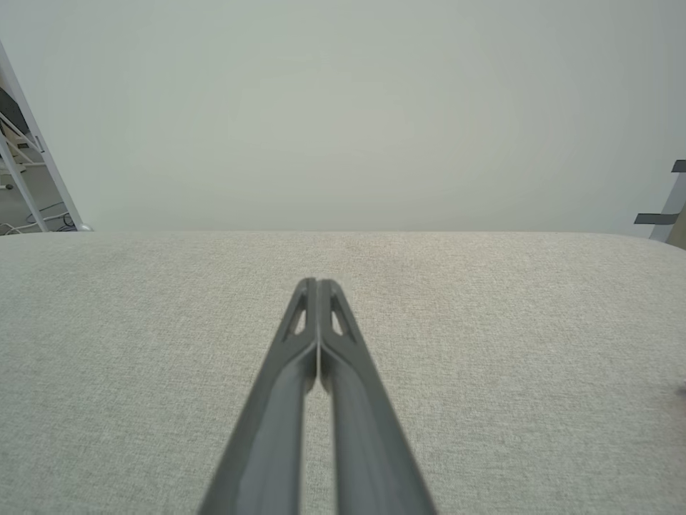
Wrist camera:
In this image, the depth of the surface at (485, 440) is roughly 0.22 m.
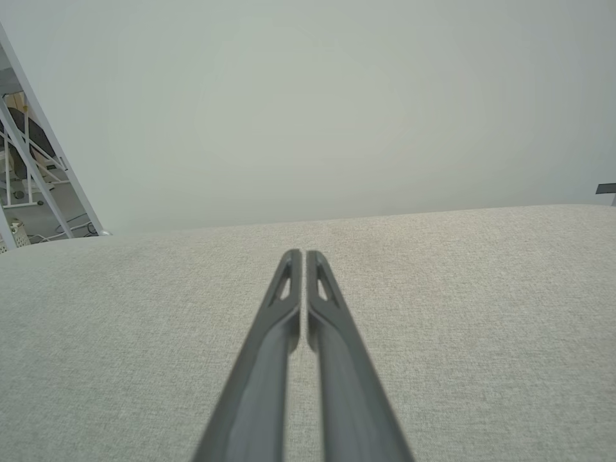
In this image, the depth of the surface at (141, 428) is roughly 0.21 m.
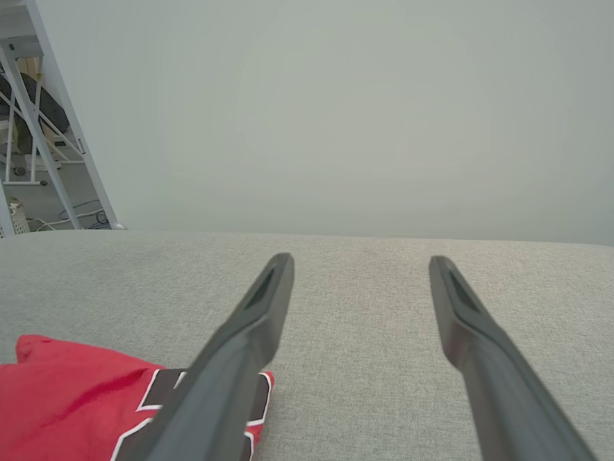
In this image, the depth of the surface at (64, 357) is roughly 0.28 m.
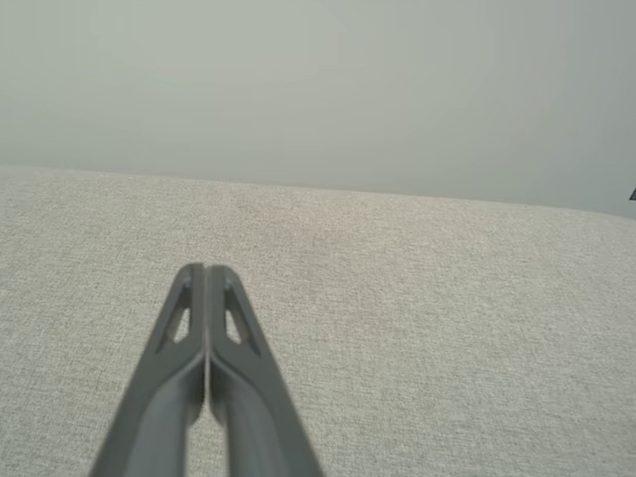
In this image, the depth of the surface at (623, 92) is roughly 0.64 m.
